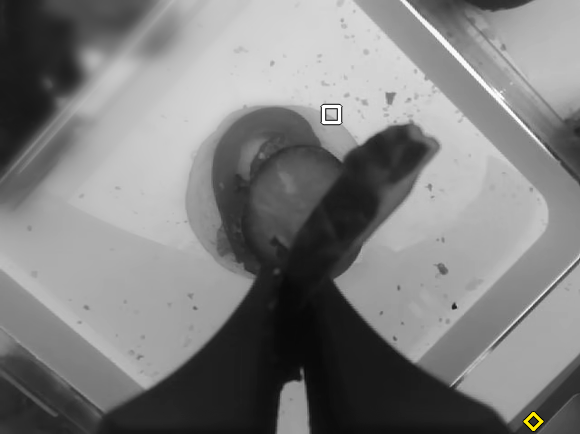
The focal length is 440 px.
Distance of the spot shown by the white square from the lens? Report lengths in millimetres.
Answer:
238 millimetres
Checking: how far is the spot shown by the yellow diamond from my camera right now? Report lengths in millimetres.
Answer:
264 millimetres
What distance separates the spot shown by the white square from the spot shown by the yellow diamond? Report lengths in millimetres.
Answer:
217 millimetres
